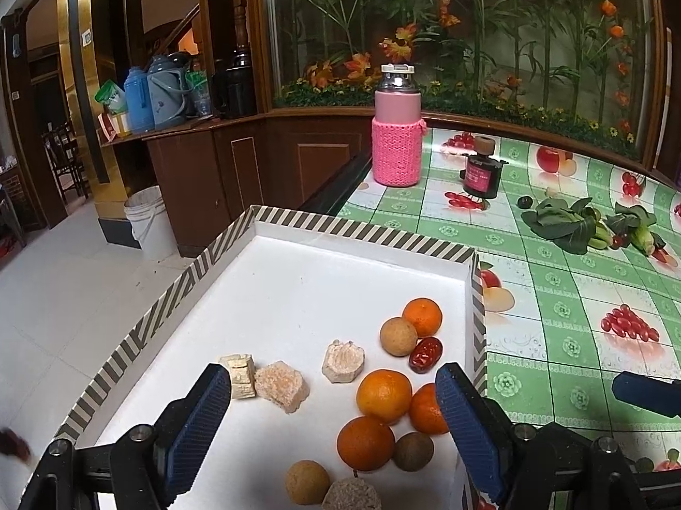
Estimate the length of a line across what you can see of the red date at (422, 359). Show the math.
True span ≈ 2.8 cm
Opposite edges: (414, 372), (437, 338)
Span in pixels = √((437 - 414)² + (372 - 338)²) = 41 px
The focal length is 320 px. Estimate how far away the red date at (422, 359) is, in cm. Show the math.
Distance from the camera = focal length · true span / span in pixels = 320 · 2.8 / 41 = 21.9 cm
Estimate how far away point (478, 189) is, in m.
0.435
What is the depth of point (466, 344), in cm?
22.7
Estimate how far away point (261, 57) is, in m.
1.078
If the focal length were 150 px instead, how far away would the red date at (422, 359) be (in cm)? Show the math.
Distance from the camera = focal length · true span / span in pixels = 150 · 2.8 / 41 = 10.2 cm
